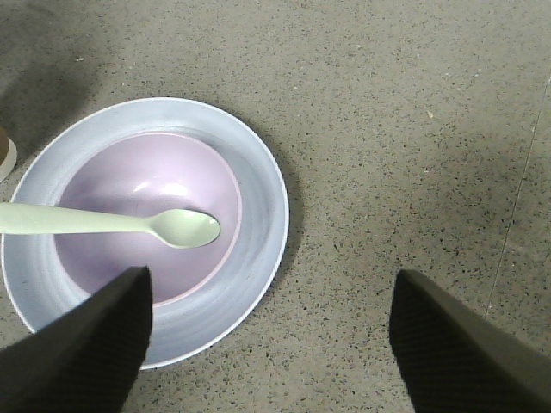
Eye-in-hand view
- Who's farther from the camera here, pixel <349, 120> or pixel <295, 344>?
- Looking at pixel <349, 120> and pixel <295, 344>, the one further back is pixel <349, 120>.
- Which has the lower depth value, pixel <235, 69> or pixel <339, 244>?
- Of pixel <235, 69> and pixel <339, 244>, the one in front from the camera's view is pixel <339, 244>.
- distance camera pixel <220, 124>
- From the lens, pixel <220, 124> is about 37.3 cm away.
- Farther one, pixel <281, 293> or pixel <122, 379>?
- When pixel <281, 293> and pixel <122, 379> are compared by camera distance, the farther is pixel <281, 293>.
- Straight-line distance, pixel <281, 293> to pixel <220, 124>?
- The real-world distance between pixel <281, 293> and pixel <220, 124> is approximately 15.5 cm.
